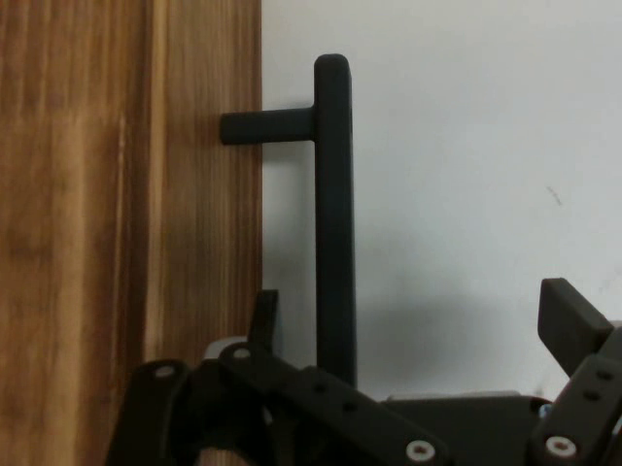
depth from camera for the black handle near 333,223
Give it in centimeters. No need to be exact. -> 24 cm
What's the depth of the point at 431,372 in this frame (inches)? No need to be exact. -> 10 in
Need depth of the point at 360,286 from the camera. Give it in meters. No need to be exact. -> 0.28 m
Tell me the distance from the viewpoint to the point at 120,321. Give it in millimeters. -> 159 mm
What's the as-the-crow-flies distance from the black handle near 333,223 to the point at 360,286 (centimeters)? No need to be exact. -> 5 cm
